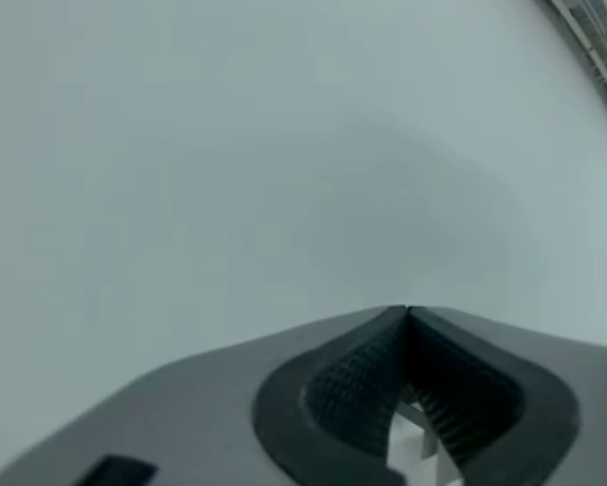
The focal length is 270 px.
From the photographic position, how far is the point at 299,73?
0.322 metres

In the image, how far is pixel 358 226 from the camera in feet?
1.163

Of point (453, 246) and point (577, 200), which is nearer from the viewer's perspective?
point (453, 246)

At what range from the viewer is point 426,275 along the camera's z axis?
39.2 centimetres

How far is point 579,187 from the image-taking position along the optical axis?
64.3cm

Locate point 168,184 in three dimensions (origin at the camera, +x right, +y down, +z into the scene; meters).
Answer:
(-0.145, -0.055, 0.288)

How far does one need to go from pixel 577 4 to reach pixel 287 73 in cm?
173.4

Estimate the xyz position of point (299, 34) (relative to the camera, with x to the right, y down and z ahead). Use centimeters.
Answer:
(-2.5, -28.7, 31.7)

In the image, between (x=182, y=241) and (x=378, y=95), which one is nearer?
(x=182, y=241)

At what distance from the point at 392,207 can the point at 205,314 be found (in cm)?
27.0

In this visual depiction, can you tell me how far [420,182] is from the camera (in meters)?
0.389

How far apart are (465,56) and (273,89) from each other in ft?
1.544

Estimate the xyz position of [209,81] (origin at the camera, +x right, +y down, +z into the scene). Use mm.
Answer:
(-123, -180, 291)

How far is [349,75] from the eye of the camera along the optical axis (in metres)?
0.344

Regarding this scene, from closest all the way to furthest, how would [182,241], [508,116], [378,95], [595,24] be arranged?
[182,241] → [378,95] → [508,116] → [595,24]

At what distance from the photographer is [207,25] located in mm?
282

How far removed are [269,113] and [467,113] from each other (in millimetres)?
402

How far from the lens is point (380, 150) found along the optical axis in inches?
14.31

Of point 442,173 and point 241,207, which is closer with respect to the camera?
point 241,207

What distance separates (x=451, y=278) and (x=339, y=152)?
11.02 inches

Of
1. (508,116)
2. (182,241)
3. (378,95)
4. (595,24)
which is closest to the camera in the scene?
(182,241)

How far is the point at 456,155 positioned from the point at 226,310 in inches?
17.19

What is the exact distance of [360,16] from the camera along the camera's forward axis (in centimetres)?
34.4
